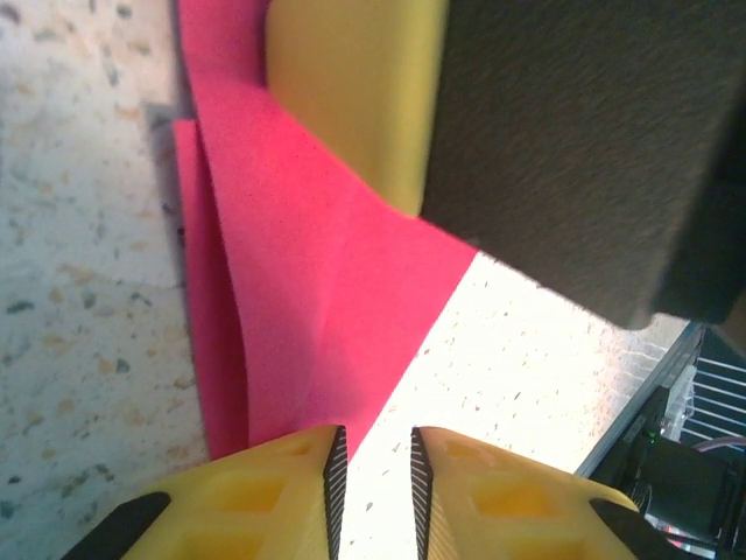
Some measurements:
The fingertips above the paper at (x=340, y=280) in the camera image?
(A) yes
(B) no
B
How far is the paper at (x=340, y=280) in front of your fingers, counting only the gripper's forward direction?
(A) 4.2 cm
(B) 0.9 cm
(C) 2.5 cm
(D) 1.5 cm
C
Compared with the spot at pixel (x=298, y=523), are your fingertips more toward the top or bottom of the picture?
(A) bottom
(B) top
B
